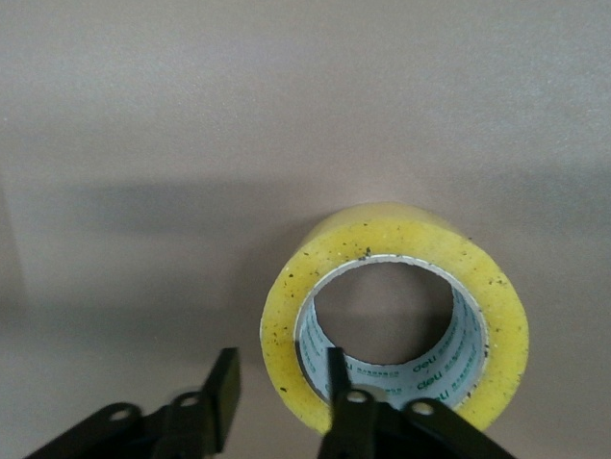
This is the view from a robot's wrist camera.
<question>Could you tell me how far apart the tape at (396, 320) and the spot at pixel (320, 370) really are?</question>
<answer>approx 51 mm</answer>
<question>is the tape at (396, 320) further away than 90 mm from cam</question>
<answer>Yes</answer>
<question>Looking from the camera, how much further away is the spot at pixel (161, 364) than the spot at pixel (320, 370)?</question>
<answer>Estimated 54 mm.</answer>
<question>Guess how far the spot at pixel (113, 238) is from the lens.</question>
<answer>Somewhere near 223 mm.</answer>
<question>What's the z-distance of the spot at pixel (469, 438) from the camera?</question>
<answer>I'd estimate 95 mm.</answer>
